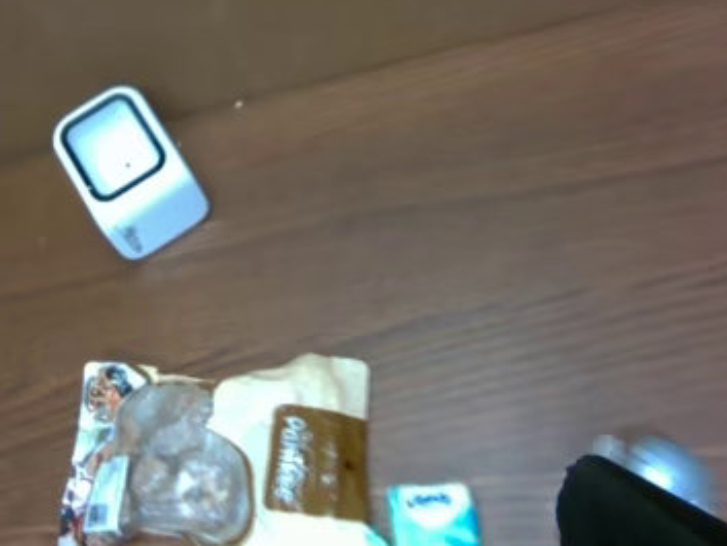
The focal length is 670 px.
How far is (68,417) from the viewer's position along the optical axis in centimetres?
51.9

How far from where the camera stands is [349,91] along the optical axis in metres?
0.628

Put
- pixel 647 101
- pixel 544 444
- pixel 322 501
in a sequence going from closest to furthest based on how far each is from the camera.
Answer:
pixel 322 501
pixel 544 444
pixel 647 101

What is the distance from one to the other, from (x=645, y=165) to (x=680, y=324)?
0.130m

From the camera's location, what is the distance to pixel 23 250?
1.978ft

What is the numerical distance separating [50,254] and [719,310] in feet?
1.773

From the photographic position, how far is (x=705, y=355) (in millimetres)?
481

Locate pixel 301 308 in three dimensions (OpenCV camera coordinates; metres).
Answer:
(-0.051, 0.028, 0.536)

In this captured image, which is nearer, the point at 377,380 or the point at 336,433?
the point at 336,433

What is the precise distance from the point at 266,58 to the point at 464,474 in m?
0.388

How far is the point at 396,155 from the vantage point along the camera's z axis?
0.587m

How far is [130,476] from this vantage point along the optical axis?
450mm

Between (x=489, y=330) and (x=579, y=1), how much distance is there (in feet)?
1.001

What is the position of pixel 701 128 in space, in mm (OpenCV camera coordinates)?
(253, -111, 558)

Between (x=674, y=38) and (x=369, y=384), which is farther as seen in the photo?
(x=674, y=38)

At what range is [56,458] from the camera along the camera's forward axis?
50.5 centimetres

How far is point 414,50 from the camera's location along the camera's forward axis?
62.0cm

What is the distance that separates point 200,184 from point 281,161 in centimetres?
7.8

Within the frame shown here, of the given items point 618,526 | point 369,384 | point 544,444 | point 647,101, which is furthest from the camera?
point 647,101

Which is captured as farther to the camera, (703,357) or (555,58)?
(555,58)

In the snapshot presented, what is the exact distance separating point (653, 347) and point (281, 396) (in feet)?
0.823

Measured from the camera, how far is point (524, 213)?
1.792 feet

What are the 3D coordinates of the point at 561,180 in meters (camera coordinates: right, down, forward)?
(0.150, -0.073, 0.555)
